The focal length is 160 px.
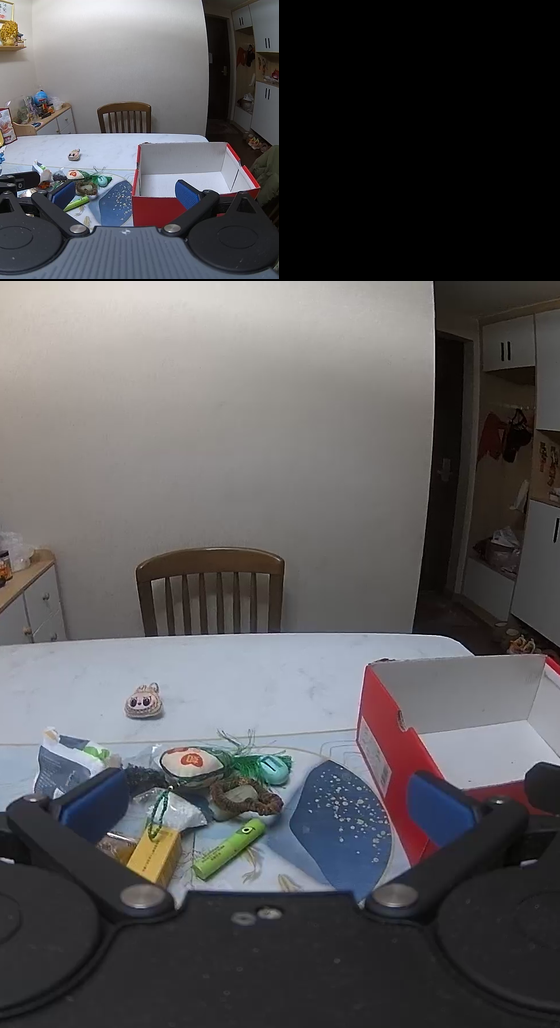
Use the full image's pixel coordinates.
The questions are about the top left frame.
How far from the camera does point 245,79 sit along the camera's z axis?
7.876 feet

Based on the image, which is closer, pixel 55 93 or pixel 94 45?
pixel 94 45

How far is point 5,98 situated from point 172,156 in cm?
127.9

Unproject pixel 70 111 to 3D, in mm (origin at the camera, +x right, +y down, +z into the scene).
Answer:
(-654, -273, 1424)

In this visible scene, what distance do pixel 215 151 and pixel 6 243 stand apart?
0.516 meters

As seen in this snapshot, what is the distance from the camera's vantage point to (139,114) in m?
1.372

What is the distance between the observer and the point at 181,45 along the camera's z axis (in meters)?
1.177

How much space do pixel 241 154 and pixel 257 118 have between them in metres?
0.705

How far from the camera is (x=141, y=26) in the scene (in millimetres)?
1125

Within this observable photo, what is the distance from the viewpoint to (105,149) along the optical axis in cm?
68.0

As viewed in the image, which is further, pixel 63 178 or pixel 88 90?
pixel 88 90

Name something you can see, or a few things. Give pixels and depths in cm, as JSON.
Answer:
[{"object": "box", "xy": [191, 172], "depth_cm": 49.8}, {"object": "blue speckled mat", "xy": [114, 206], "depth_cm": 39.3}, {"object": "marker", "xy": [76, 203], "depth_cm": 38.2}]

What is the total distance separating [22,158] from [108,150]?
1.447 feet

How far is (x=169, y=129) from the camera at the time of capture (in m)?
1.514

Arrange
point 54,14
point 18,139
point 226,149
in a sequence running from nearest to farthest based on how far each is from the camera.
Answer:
1. point 226,149
2. point 18,139
3. point 54,14

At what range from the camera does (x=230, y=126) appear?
2.792 meters

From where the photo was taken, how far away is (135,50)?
1.219m

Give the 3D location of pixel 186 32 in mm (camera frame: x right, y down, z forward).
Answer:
(427, -921, 1123)
